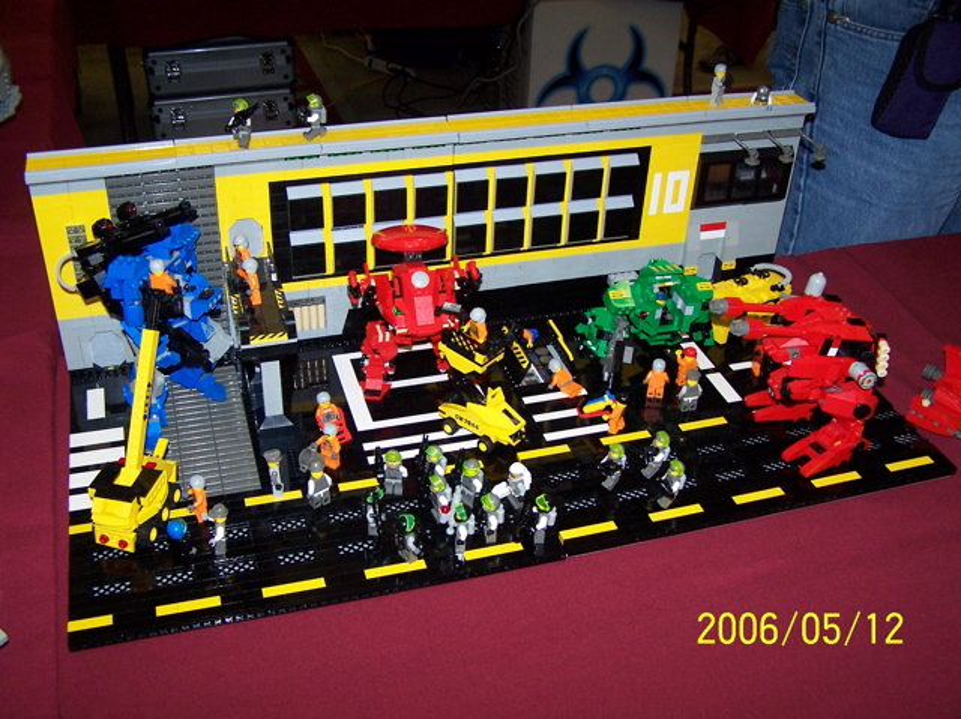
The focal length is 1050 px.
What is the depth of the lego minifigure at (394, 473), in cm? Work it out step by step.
Edge pixels: (394, 449), (395, 497)
True size ≈ 4.0 cm
Size in pixels = √((395 - 394)² + (497 - 449)²) = 48 px
Depth = focal length · true size / size in pixels = 1050 · 4.0 / 48 = 87.5 cm
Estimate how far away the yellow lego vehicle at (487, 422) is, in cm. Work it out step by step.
Edge pixels: (442, 422), (526, 422)
True size ≈ 7.6 cm
Size in pixels = 526 - 442 = 84 px
Depth = focal length · true size / size in pixels = 1050 · 7.6 / 84 = 95.0 cm
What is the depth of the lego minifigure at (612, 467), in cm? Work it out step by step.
Edge pixels: (623, 445), (602, 486)
True size ≈ 4.0 cm
Size in pixels = √((623 - 602)² + (486 - 445)²) = 46 px
Depth = focal length · true size / size in pixels = 1050 · 4.0 / 46 = 91.3 cm
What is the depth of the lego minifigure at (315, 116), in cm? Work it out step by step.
Edge pixels: (313, 93), (313, 138)
True size ≈ 4.0 cm
Size in pixels = 138 - 93 = 45 px
Depth = focal length · true size / size in pixels = 1050 · 4.0 / 45 = 93.3 cm
